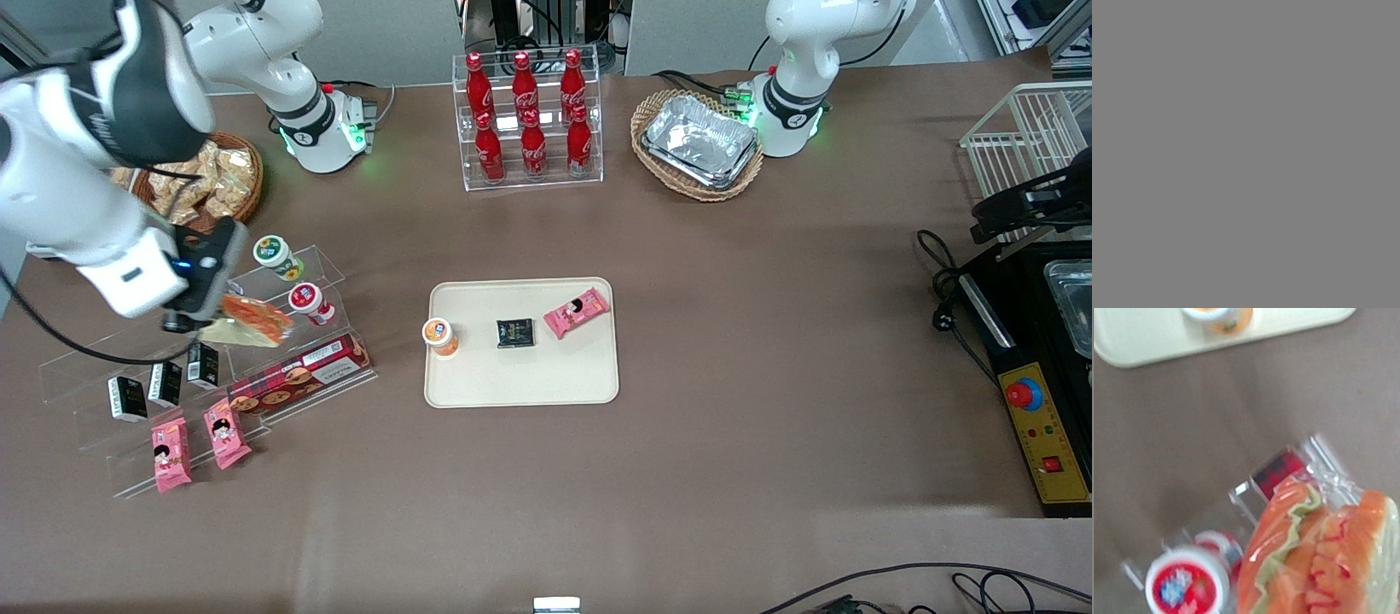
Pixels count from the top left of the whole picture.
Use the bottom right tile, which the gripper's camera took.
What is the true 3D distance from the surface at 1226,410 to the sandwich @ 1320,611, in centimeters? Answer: Straight line: 38.4 centimeters.
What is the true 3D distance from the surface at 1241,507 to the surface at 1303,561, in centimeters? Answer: Straight line: 35.1 centimeters.
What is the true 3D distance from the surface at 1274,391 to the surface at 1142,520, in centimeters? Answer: Straight line: 18.8 centimeters.
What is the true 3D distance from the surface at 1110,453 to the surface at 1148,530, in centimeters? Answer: Straight line: 8.7 centimeters.
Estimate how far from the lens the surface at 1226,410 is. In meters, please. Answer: The surface at 1226,410 sits about 0.511 meters away.
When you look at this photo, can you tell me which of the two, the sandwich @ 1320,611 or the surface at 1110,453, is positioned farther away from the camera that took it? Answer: It would be the surface at 1110,453.
